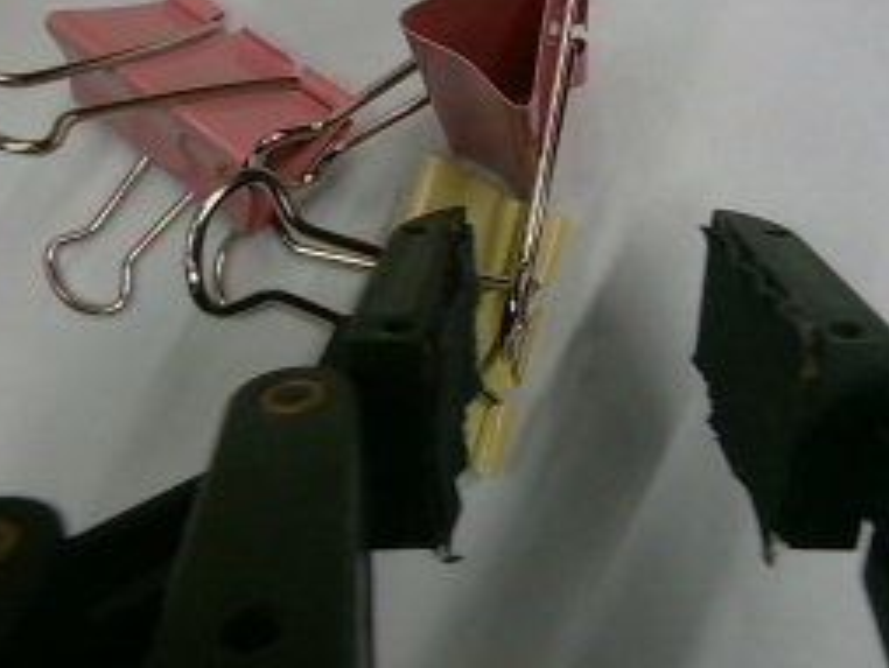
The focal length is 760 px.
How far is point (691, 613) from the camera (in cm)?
11.4
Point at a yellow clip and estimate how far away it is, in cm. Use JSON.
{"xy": [442, 187], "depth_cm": 10.8}
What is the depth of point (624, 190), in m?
0.129
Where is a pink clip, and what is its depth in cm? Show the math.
Pixel: (484, 29)
Edge pixels: (411, 7), (558, 52)
Size in the image = √((558 − 411)² + (52 − 7)²) = 154 px
Physical size ≈ 1.9 cm
Depth = focal length × physical size ÷ size in the image = 760 × 1.9 ÷ 154 = 9.4 cm
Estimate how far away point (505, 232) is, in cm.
11.4
